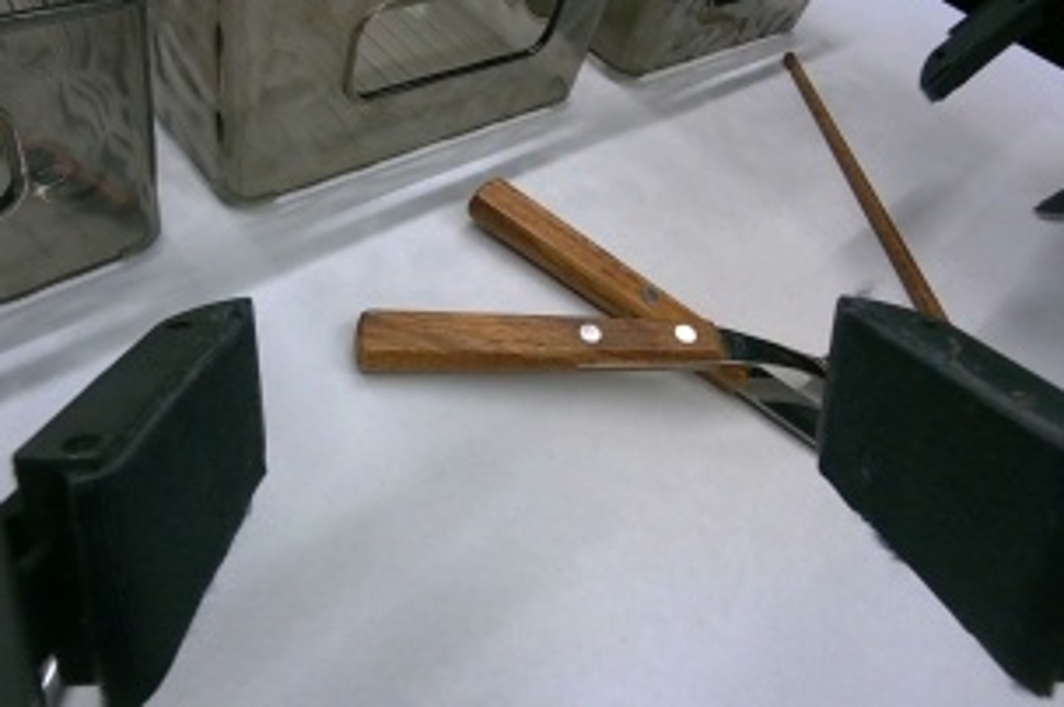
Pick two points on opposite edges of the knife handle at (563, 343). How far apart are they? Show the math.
Real size ≈ 9.9 cm
Edges: (358, 343), (719, 343)
Size in the image = 719 − 358 = 361 px
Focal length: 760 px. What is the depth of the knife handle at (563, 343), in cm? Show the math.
Distance from the camera = focal length × real size / size in the image = 760 × 9.9 / 361 = 20.8 cm
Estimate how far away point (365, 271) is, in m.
0.22
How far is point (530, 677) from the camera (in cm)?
16.0
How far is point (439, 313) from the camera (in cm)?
20.3
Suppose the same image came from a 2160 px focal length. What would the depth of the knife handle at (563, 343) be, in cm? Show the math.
Distance from the camera = focal length × real size / size in the image = 2160 × 9.9 / 361 = 59.2 cm
